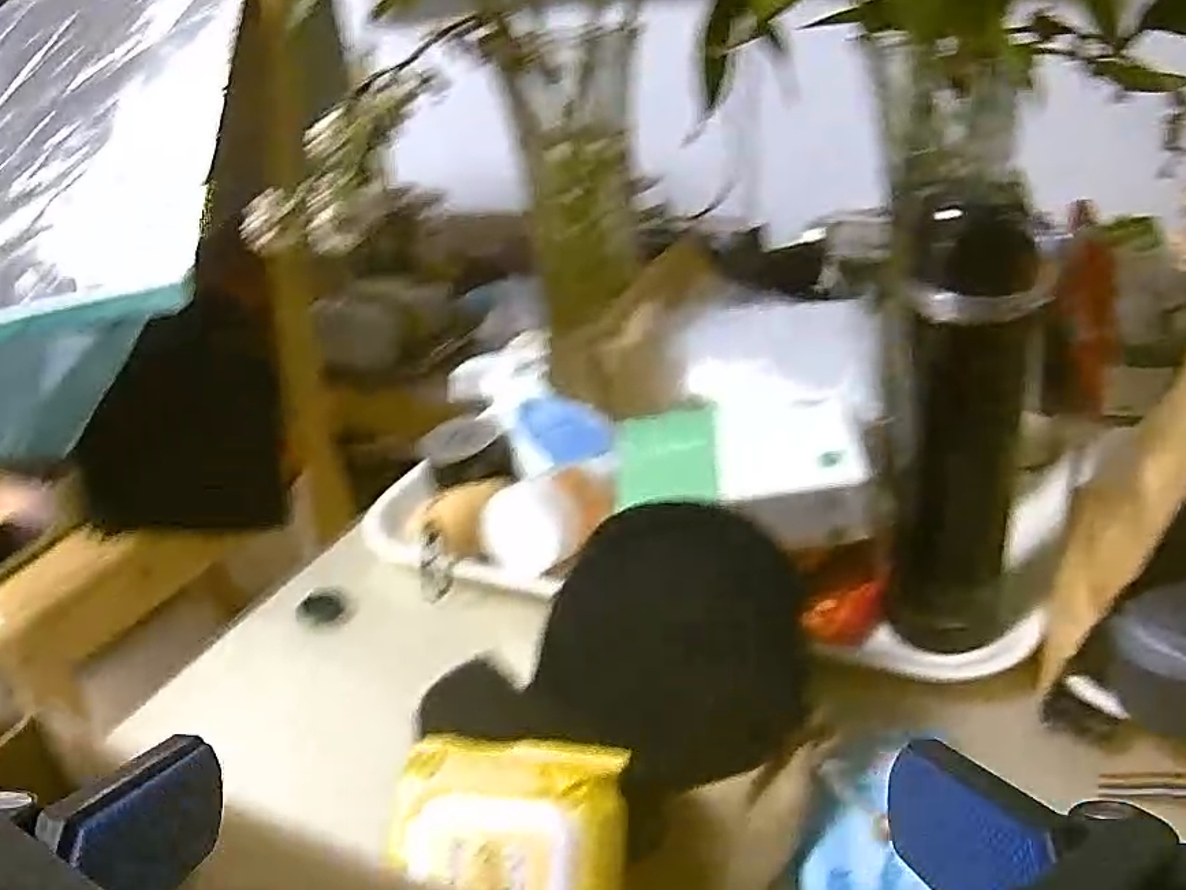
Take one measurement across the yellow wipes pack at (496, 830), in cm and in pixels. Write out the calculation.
Physical size ≈ 8.7 cm
Endpoints: (394, 822), (624, 842)
Size in the image = √((624 - 394)² + (842 - 822)²) = 231 px
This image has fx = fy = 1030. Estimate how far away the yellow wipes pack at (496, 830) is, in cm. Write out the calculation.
Depth = focal length · physical size / size in the image = 1030 · 8.7 / 231 = 38.8 cm
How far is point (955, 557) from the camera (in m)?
0.501
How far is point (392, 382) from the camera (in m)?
1.128
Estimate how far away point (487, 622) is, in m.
0.605
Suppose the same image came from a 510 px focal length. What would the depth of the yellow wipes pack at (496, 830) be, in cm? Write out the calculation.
Depth = focal length · physical size / size in the image = 510 · 8.7 / 231 = 19.2 cm
